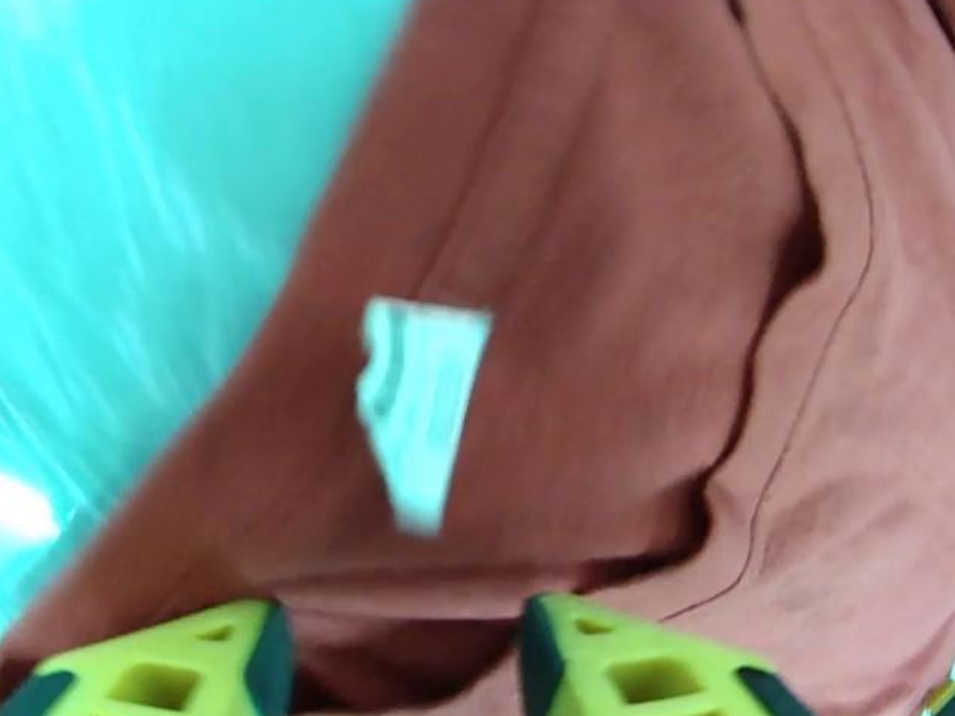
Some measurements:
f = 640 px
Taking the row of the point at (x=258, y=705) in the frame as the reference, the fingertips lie above it.
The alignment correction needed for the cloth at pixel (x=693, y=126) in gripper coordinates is 4.3 centimeters to the right and 6.9 centimeters up.
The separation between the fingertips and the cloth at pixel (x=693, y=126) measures 8.7 centimeters.
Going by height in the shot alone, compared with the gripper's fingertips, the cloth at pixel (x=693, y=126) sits higher.
